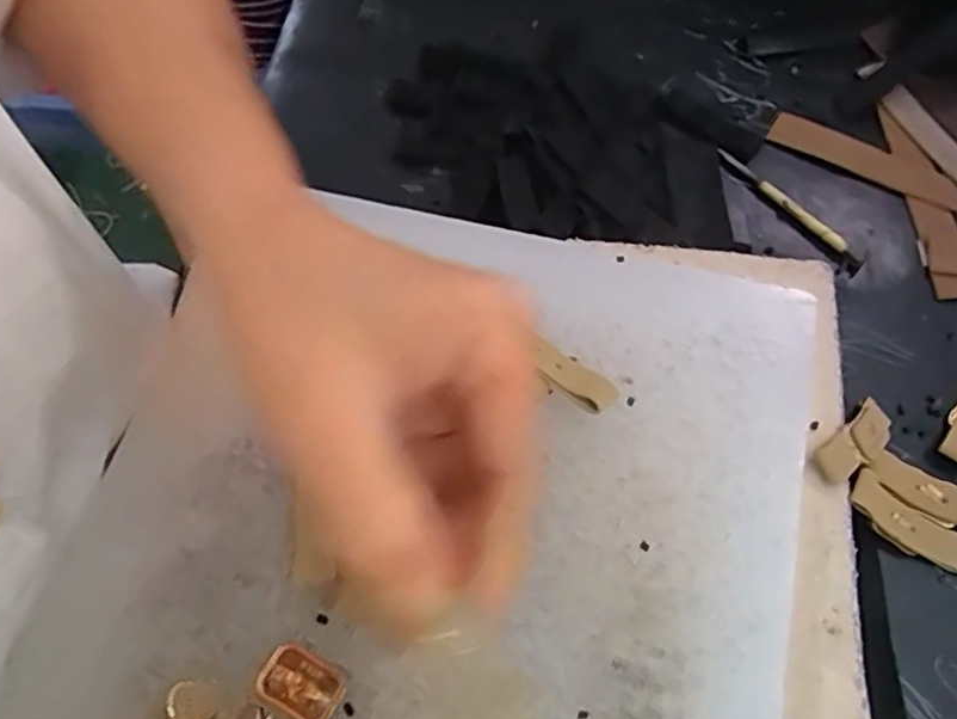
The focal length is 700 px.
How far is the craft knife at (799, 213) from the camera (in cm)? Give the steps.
Edge pixels: (722, 148), (860, 269)
Physical size parallel to the image plane ≈ 9.5 cm
Apparent size = √((860 − 722)² + (269 − 148)²) = 184 px
Distance from the camera = focal length × physical size / apparent size = 700 × 9.5 / 184 = 36.1 cm
